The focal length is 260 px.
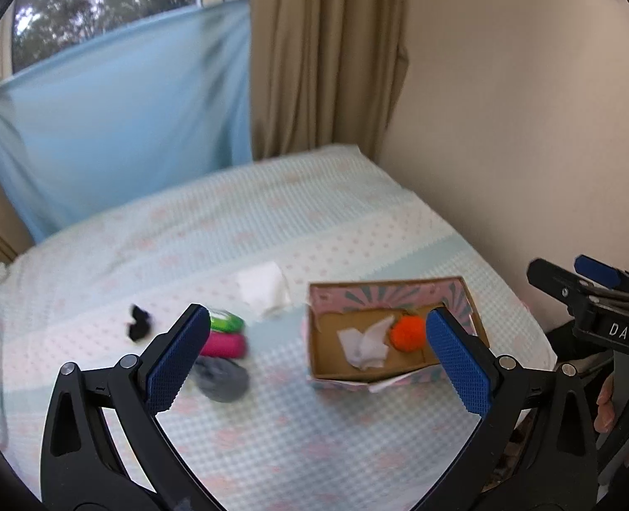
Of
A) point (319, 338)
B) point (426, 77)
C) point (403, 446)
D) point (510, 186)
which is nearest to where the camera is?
point (403, 446)

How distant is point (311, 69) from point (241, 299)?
734 millimetres

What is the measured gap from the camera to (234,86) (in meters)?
0.726

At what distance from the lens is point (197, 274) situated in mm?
570

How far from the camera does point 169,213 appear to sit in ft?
2.203

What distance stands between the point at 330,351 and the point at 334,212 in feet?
1.363

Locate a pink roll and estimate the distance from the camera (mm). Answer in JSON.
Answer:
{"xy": [225, 346], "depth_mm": 421}

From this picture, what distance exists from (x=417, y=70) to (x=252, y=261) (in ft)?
2.885

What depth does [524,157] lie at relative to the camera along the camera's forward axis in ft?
1.686

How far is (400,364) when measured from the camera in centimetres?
44.8

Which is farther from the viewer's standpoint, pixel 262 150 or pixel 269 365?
pixel 262 150

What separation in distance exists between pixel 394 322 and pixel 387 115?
86.3 centimetres

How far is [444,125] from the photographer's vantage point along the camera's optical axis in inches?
28.62

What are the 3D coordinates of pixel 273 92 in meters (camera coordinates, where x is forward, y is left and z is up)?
(0.703, 0.135, 0.525)

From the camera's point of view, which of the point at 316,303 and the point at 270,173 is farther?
the point at 270,173

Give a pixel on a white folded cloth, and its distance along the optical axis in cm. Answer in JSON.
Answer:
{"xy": [262, 287], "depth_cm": 56.1}

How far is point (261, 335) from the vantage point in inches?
19.22

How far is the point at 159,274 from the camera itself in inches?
21.96

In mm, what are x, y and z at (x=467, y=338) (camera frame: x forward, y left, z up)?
(82, -58, -33)
